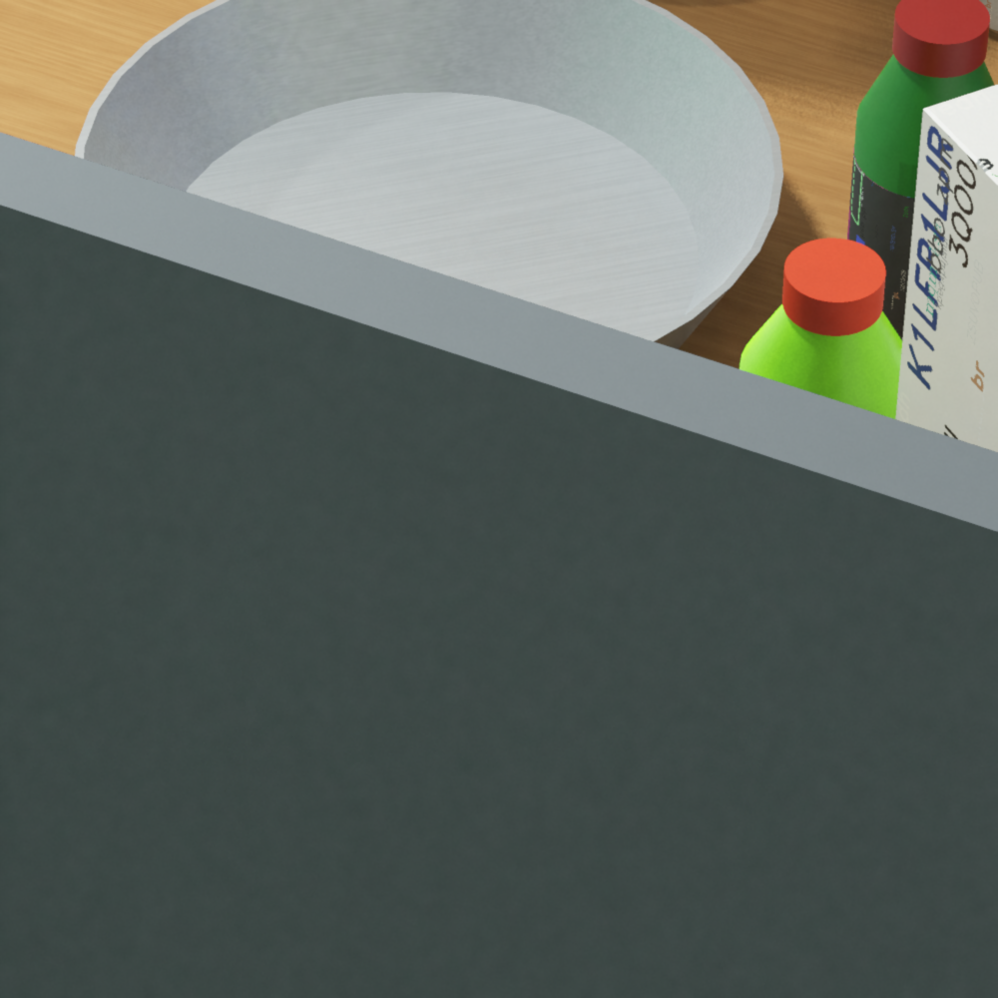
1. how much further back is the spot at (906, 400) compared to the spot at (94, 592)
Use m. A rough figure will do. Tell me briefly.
Close to 0.3 m.
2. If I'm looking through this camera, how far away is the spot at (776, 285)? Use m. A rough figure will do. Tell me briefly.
The spot at (776, 285) sits about 1.4 m away.
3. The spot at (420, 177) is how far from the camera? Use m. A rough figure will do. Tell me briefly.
It's 1.4 m away.
